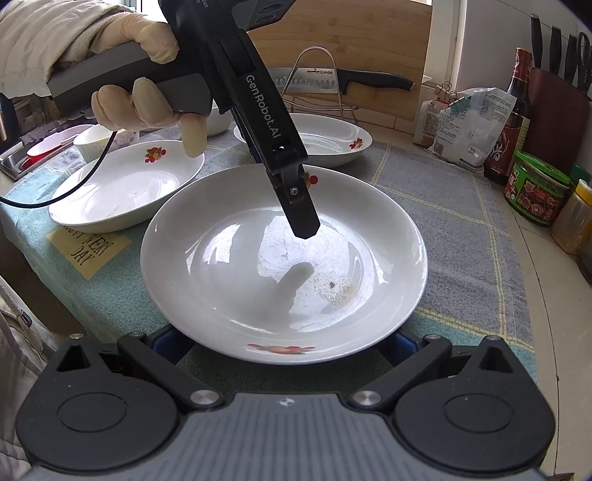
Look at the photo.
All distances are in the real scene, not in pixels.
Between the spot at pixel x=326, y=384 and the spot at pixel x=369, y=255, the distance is 86 millimeters.
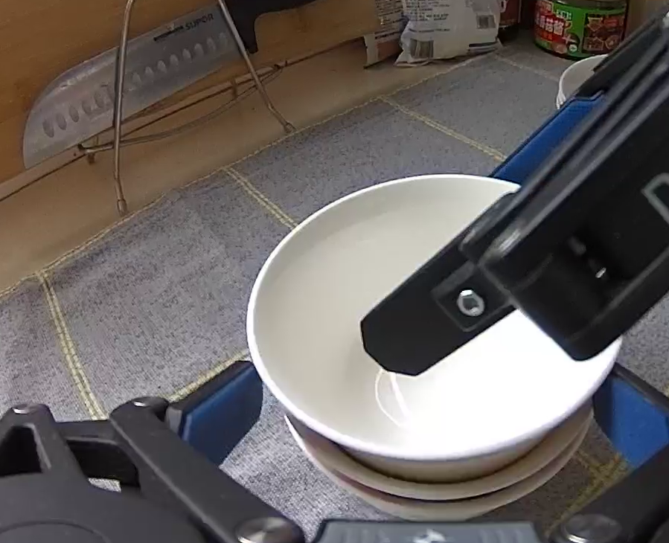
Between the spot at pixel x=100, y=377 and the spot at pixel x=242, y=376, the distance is 162 millimeters.
